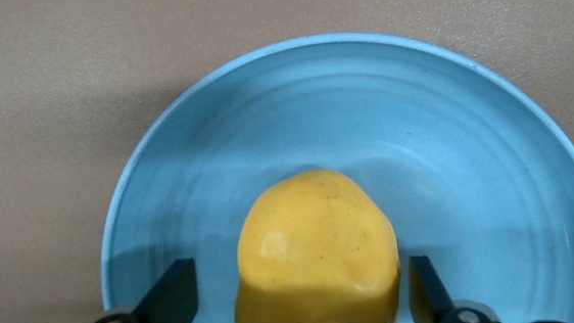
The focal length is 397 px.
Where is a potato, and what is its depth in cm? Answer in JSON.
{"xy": [317, 274], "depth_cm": 12.2}
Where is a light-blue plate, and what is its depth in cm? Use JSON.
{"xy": [480, 155], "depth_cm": 15.5}
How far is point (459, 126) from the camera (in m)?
0.15
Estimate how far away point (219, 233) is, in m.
0.17
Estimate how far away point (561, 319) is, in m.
0.15
